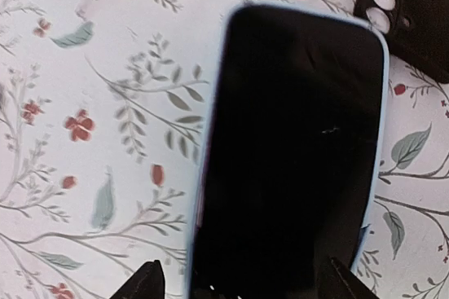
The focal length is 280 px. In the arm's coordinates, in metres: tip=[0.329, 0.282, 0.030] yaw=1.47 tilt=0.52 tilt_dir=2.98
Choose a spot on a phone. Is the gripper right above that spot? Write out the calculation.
Phone: at (292, 156)
Going straight down, the gripper lands at: (238, 256)
Gap right in the picture: about 0.024 m
Gap up in the picture: about 0.044 m
Picture right, in the arm's axes = (cos(yaw), sin(yaw)) = (cos(1.47), sin(1.47)) = (0.101, 0.995)
Picture up, in the arm's axes = (-sin(yaw), cos(yaw)) = (-0.995, 0.101)
Move = gap right * picture right + gap up * picture up = 0.024 * (0.101, 0.995) + 0.044 * (-0.995, 0.101) = (-0.041, 0.028) m
Target = tip + move = (0.329, 0.282) + (-0.041, 0.028) = (0.288, 0.310) m
Length of the move = sqrt((-0.041)^2 + 0.028^2) = 0.050 m
Lined up (within 0.02 m)? 0.050 >= 0.02, so no
